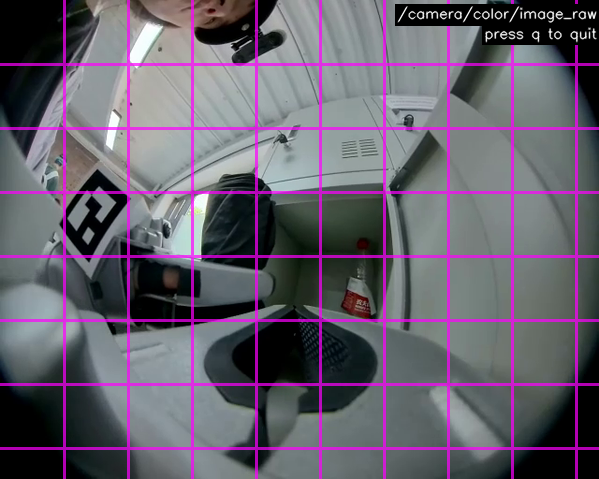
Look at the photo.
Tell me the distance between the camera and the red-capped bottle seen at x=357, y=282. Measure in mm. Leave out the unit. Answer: 333
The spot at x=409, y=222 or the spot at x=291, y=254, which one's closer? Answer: spot at x=409, y=222
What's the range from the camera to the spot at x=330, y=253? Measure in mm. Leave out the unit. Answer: 584
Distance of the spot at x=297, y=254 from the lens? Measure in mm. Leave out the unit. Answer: 553
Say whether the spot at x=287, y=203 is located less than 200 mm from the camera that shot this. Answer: no
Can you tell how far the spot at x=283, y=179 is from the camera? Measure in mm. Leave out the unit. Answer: 268
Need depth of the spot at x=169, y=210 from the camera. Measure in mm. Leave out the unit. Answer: 2536
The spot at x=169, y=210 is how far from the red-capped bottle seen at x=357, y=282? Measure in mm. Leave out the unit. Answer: 3847
